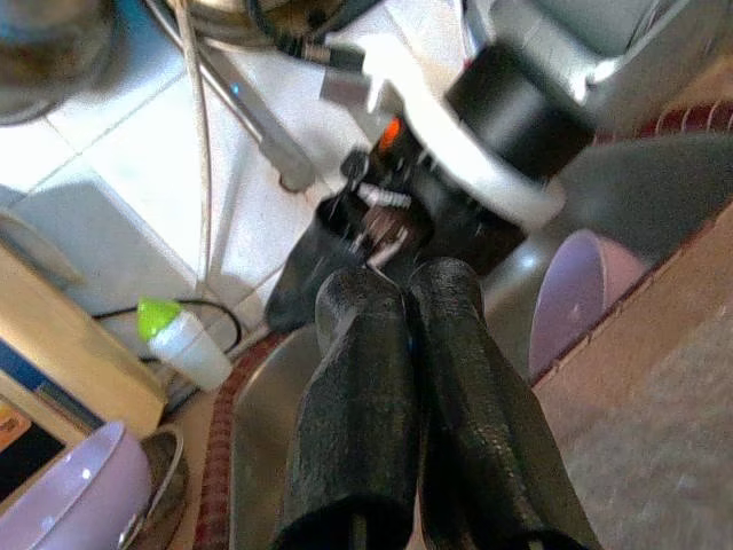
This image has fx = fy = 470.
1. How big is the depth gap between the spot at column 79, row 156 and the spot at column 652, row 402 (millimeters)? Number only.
346
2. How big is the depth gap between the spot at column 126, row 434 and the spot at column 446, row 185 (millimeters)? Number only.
161
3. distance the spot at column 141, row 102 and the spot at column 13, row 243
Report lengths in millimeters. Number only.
197
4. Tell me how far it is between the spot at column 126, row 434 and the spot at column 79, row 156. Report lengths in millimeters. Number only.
332
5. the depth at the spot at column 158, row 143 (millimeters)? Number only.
510
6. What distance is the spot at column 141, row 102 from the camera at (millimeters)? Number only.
500
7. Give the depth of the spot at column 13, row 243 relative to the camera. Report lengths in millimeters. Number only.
469
